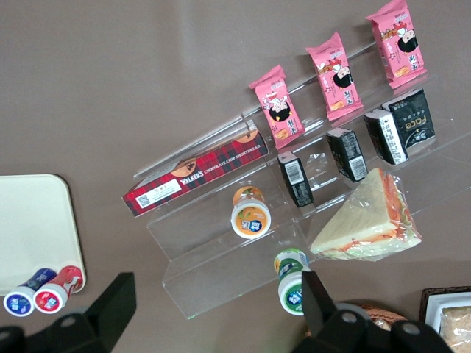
Operator: Is the green-capped small bottle located at (292, 290) at a distance of less than 0.6m from the tips of the gripper fingers? Yes or no?
Robot: Yes
Operator: Along the gripper's forward direction, how far do the fingertips have left to the orange-capped small bottle located at (250, 215)? Reply in plain English.
Robot: The approach depth from the fingertips to the orange-capped small bottle located at (250, 215) is about 0.233m.
Operator: Tell me if the tool tip is pointed at the orange-capped small bottle located at (250, 215) with no more than 0.025m of miss. Yes or no?
Robot: No
Operator: Compute the lateral displacement of the sandwich from the center of the fingertips. Reply in plain English.
Robot: The lateral shift required before the jaws line up with the sandwich is 0.160m right.
